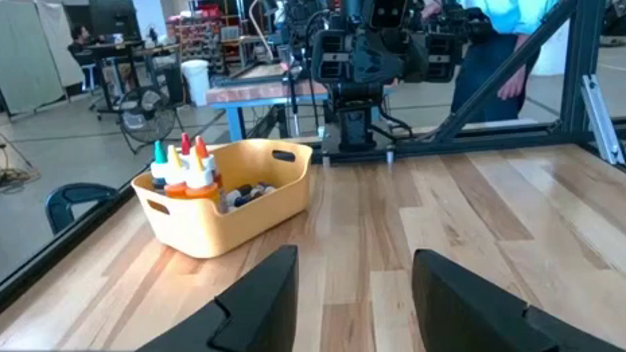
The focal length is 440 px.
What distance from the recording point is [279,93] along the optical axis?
173.6cm

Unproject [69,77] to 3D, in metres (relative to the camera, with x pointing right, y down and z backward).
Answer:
(-2.529, -1.026, -4.615)

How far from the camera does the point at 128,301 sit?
16.72 inches

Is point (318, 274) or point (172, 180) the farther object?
point (172, 180)

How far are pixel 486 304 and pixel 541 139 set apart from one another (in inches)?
29.33

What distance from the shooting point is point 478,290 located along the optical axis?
0.255 ft

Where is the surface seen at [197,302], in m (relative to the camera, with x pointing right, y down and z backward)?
(-0.110, 0.121, -0.412)

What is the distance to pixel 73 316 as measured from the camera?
413 millimetres

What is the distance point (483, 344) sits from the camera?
0.068 m

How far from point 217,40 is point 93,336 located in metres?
4.247

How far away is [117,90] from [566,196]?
186.12 inches

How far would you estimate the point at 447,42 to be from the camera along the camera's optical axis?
56.5 cm

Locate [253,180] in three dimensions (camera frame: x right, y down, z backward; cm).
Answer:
(-8.6, 0.7, -63.8)

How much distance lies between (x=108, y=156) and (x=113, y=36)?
4.022 ft

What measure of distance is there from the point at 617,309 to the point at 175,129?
4.379 meters

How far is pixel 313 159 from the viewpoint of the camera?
77.1cm

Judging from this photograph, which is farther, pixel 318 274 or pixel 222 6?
pixel 222 6

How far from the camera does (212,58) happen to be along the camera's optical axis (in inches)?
172.10

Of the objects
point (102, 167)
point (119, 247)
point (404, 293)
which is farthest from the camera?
point (102, 167)

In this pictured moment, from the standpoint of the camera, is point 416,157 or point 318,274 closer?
point 318,274

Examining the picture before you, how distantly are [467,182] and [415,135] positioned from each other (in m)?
0.185

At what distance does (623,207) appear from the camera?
1.617ft

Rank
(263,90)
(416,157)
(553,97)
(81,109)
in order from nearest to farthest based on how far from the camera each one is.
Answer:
(416,157) < (553,97) < (263,90) < (81,109)
